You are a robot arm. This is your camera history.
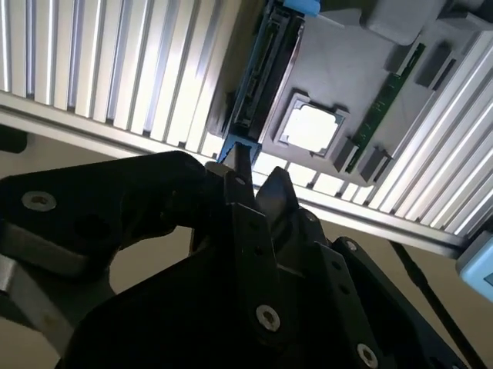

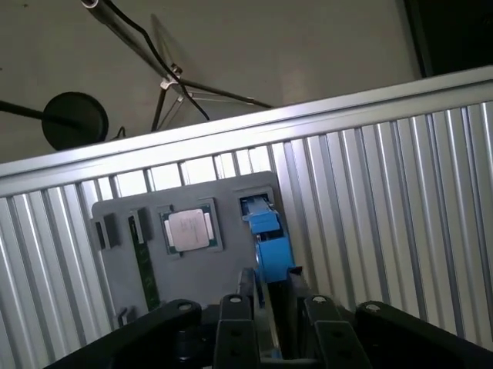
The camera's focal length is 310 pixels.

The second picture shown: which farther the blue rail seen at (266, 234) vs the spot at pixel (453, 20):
The spot at pixel (453, 20)
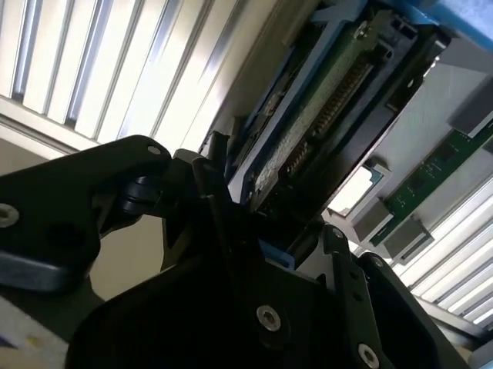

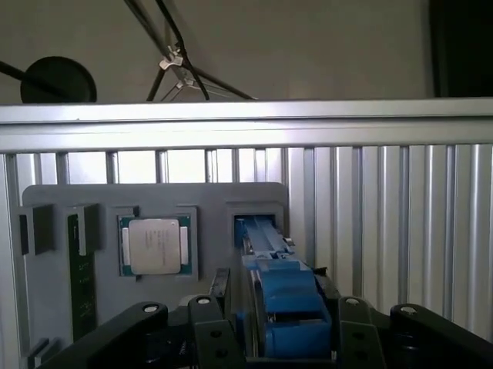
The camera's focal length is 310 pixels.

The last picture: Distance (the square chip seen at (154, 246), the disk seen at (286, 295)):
14.9 centimetres
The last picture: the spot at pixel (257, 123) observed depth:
25.0 centimetres
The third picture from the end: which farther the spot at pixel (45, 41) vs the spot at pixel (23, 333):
The spot at pixel (45, 41)
